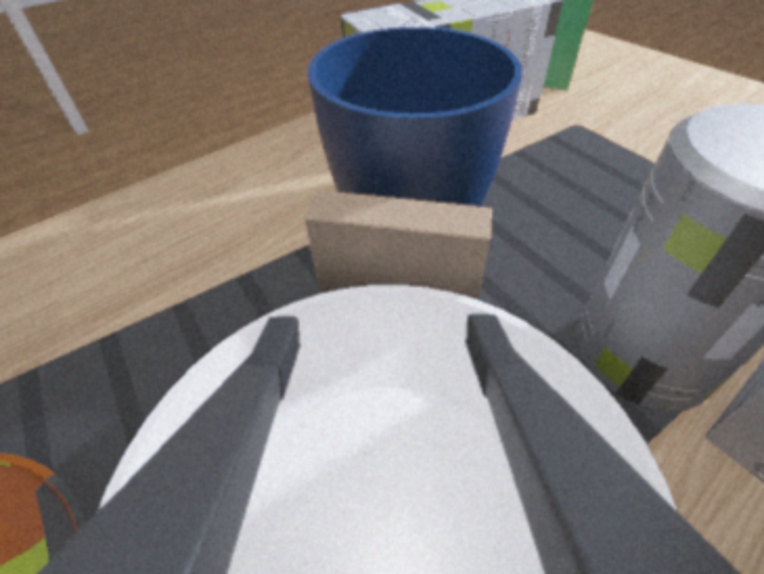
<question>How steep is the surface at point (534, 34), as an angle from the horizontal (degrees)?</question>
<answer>roughly 90 degrees</answer>
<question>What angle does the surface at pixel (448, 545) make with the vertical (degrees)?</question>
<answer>roughly 90 degrees</answer>
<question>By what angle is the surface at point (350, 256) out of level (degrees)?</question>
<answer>roughly 90 degrees</answer>
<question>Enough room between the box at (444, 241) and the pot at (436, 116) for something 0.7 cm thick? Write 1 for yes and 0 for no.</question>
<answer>1</answer>
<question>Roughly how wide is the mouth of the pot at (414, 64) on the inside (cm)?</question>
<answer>roughly 10.8 cm</answer>
